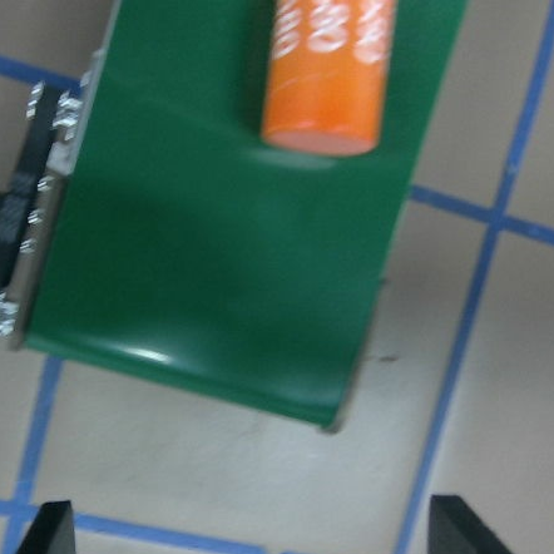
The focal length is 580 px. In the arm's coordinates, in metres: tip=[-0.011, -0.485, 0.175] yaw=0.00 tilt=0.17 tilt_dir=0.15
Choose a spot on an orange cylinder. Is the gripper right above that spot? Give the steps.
Orange cylinder: pixel (330, 47)
Going straight down, the gripper lands at: (174, 375)
Error right in the image ≈ 0.055 m
Error up in the image ≈ 0.152 m
Image right, in the arm's axes = (cos(yaw), sin(yaw)) = (cos(0.00), sin(0.00)) = (1.000, 0.000)
Image up, in the arm's axes = (-sin(yaw), cos(yaw)) = (0.000, 1.000)
Move = error right × image right + error up × image up = 0.055 × (1.000, 0.000) + 0.152 × (0.000, 1.000) = (0.055, 0.152) m
Goal = tip + move = (-0.011, -0.485) + (0.055, 0.152) = (0.044, -0.333) m
Length of the move = √(0.055² + 0.152²) = 0.162 m
Lined up (within 0.02 m)? 0.162 ≥ 0.02, so no
